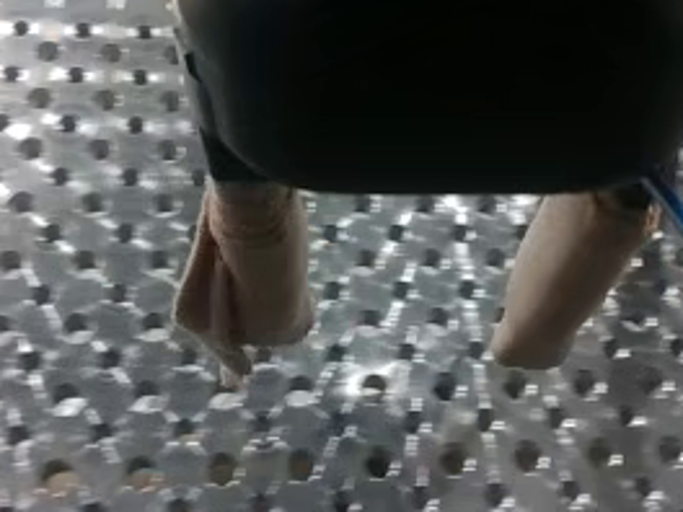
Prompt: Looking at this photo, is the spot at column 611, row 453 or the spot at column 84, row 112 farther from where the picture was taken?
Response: spot at column 84, row 112

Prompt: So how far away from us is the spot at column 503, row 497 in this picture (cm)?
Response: 20.1

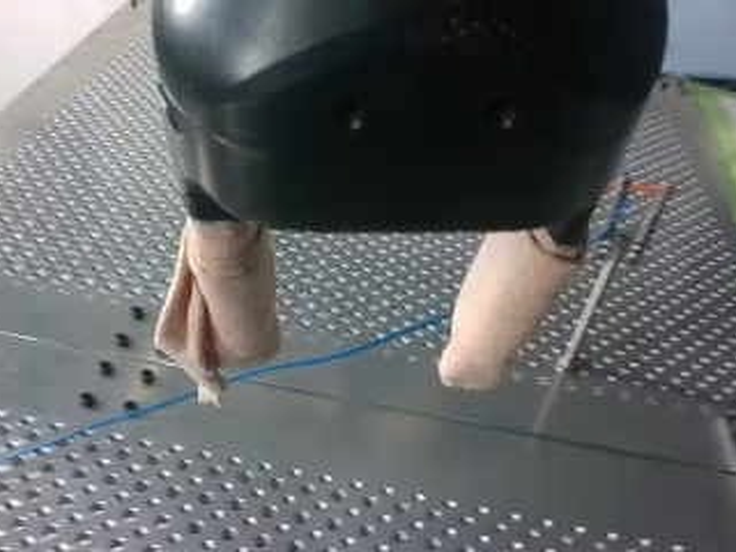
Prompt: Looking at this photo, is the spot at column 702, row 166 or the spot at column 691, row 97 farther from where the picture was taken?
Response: spot at column 691, row 97

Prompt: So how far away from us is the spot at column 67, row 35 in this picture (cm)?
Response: 156.1

